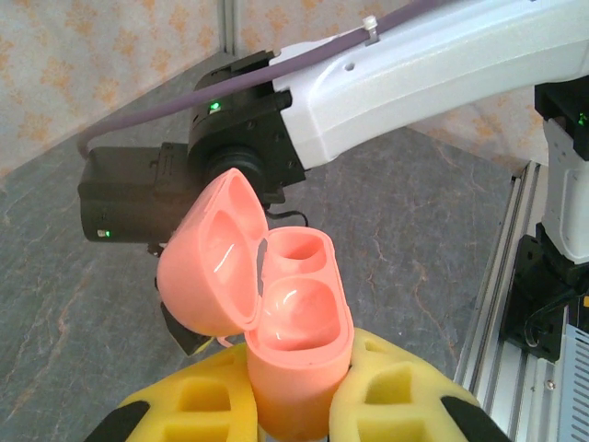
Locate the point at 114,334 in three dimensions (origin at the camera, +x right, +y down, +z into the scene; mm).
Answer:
(-206, 133, 423)

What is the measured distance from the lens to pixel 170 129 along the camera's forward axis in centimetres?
66.9

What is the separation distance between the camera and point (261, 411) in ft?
0.229

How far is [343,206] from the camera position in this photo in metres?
0.587

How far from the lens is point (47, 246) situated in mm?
489

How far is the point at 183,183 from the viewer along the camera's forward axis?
9.24 inches

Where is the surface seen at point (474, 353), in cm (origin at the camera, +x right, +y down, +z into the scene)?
(23.2, 16.5, 45.1)

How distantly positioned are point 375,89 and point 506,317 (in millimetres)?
424

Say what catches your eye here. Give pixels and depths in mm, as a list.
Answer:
- open pink case (295, 317): 77 mm

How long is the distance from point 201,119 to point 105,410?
13.11 inches

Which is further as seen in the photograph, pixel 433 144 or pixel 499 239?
pixel 433 144

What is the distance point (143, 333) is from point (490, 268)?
48.9 cm

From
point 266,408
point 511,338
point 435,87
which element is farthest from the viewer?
point 511,338

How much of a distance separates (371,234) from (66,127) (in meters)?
0.557

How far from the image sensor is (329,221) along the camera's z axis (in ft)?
1.850

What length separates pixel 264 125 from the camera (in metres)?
0.197

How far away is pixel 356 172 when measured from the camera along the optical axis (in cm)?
64.0

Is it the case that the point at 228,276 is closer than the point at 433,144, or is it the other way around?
the point at 228,276
